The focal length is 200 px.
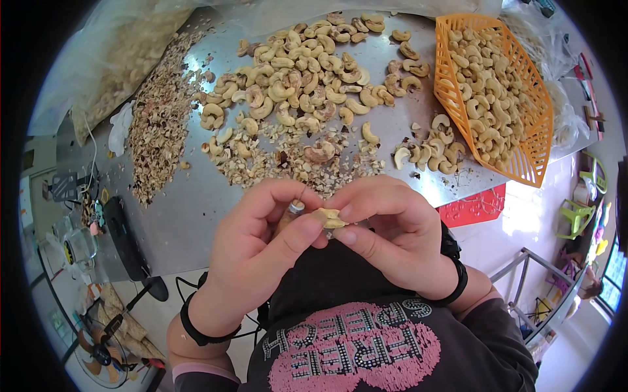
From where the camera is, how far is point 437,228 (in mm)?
129

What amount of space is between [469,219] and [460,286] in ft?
1.260

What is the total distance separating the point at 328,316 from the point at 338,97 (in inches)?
9.51

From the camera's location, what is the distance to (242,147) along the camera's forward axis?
202 mm

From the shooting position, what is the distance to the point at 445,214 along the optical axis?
1.495 feet

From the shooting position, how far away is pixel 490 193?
43.9 centimetres

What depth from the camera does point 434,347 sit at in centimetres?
13.8

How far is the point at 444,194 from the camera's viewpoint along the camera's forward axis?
0.726 feet

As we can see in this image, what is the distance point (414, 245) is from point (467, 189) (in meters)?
0.162

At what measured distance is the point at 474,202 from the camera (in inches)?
17.48

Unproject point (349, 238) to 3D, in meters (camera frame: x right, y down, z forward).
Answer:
(0.015, 0.021, 0.133)

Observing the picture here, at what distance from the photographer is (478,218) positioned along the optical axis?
46.1 cm

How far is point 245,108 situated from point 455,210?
51.5 centimetres

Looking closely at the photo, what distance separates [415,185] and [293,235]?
0.535 feet

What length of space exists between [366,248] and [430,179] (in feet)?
0.465

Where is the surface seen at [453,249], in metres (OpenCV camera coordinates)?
(0.159, 0.052, 0.211)

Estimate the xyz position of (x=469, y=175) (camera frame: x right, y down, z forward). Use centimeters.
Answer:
(18.9, -4.2, 21.5)

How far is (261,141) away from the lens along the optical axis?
0.675 feet
